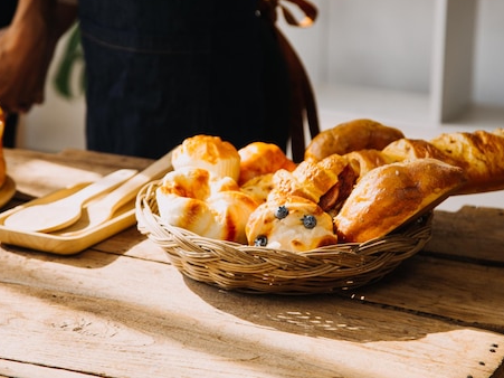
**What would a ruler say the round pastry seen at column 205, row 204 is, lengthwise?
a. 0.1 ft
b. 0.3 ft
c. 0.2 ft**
b

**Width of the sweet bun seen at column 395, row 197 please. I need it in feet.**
0.2 ft

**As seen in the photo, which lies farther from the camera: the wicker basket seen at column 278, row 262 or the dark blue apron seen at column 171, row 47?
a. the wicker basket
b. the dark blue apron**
b

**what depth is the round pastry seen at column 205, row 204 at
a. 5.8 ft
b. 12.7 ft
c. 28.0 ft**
a

